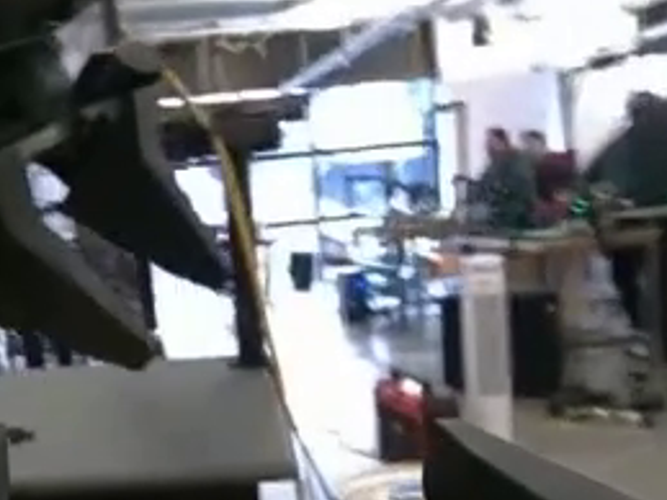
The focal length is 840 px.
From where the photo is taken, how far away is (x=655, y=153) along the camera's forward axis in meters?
4.622

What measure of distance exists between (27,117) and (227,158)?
83.3 centimetres

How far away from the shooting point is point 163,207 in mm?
308

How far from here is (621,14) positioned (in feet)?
18.031

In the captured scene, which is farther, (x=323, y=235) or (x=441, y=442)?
(x=323, y=235)

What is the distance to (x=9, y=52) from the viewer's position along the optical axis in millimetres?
254

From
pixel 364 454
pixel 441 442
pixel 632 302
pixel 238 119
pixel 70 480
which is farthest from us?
pixel 632 302

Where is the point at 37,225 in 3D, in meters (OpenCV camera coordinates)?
(-0.086, -0.008, 0.232)

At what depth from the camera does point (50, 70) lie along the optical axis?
0.889ft

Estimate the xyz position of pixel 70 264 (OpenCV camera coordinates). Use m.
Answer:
(-0.077, 0.004, 0.237)

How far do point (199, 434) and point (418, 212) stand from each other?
177.18 inches

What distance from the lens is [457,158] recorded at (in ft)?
17.725

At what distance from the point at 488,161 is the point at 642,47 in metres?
1.099

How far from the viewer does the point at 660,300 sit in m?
4.724

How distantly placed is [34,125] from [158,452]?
2.131ft

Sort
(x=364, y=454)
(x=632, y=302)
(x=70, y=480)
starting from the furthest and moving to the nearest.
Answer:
(x=632, y=302)
(x=364, y=454)
(x=70, y=480)

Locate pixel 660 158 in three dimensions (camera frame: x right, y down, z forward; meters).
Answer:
(1.567, -0.440, 4.624)

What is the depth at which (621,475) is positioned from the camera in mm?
3465

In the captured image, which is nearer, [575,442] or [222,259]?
[222,259]

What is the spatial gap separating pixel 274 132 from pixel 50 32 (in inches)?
35.58

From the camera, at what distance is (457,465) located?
0.332 ft

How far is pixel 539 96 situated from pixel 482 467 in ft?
18.241

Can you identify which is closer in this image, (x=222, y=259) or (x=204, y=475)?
(x=222, y=259)
